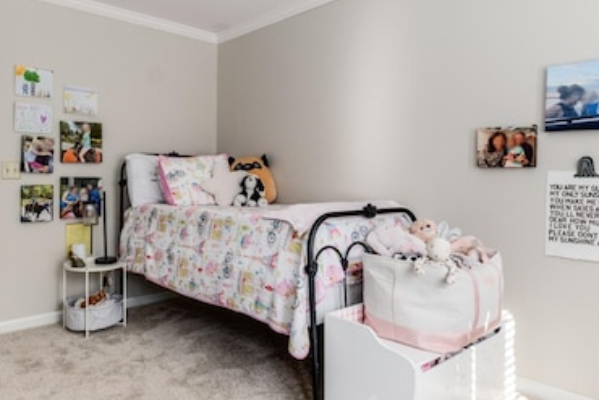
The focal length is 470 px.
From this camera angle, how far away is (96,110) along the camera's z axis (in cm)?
339

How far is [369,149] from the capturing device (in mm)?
3120

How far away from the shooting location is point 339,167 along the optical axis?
3298 millimetres

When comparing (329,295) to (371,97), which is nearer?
(329,295)

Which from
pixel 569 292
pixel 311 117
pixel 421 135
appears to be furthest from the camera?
pixel 311 117

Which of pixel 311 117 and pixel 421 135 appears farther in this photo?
pixel 311 117

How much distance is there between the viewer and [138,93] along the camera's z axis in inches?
144

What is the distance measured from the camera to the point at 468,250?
225cm

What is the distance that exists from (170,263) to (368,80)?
1721mm

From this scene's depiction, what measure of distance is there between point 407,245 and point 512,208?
0.74 metres

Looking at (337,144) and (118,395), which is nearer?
(118,395)

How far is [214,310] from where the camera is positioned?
148 inches

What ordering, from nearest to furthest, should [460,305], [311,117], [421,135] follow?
1. [460,305]
2. [421,135]
3. [311,117]

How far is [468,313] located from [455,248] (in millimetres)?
348

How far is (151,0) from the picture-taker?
3.33 metres

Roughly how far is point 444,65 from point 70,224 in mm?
2733

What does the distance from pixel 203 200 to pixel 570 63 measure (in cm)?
229

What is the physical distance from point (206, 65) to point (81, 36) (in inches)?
46.6

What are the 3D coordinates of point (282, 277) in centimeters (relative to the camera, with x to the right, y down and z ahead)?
(-9, 35, 216)

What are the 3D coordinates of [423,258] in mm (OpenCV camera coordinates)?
(481, 228, 1995)

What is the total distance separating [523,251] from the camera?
2.51 m

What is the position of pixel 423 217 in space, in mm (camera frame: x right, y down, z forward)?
(690, 95, 2843)

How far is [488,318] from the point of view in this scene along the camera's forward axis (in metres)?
2.16
